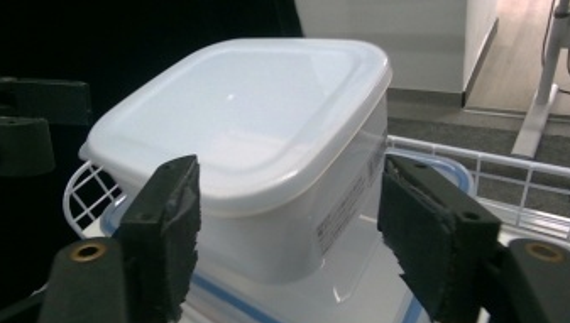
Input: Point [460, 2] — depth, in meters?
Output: 1.430 meters
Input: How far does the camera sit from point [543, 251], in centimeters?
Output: 6.9 centimeters
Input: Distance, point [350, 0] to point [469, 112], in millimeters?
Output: 707 millimeters
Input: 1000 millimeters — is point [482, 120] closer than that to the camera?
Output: no
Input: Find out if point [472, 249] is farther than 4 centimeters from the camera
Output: yes
